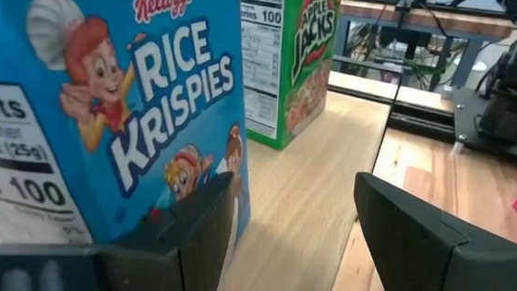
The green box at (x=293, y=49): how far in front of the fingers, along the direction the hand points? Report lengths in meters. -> approximately 0.074 m
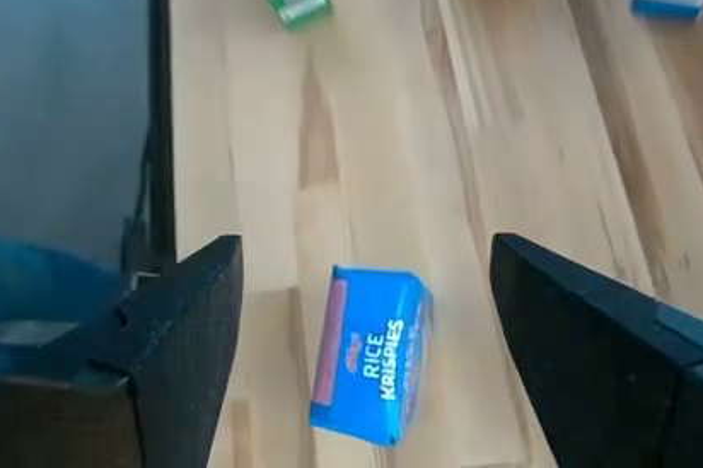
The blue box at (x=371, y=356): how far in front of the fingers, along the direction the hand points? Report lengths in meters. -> approximately 0.100 m
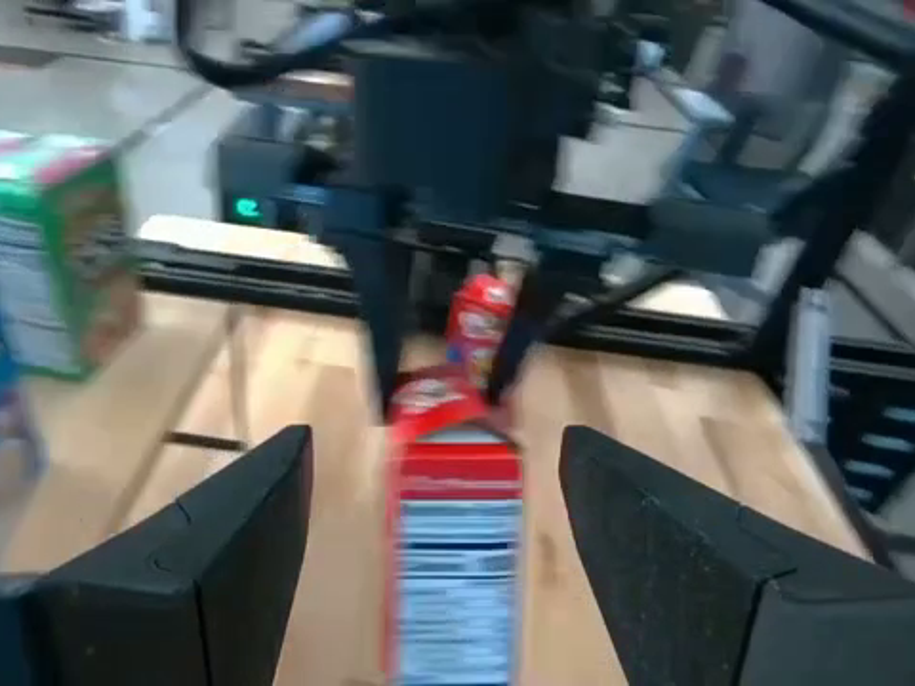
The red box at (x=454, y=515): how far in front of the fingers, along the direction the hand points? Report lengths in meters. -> approximately 0.062 m
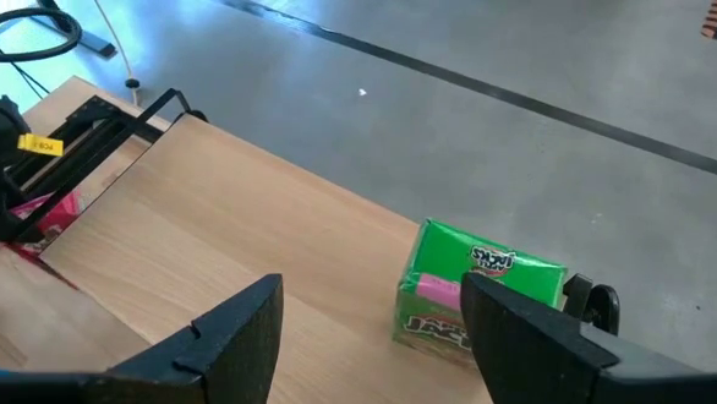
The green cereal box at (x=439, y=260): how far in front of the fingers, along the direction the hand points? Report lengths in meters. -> approximately 0.077 m
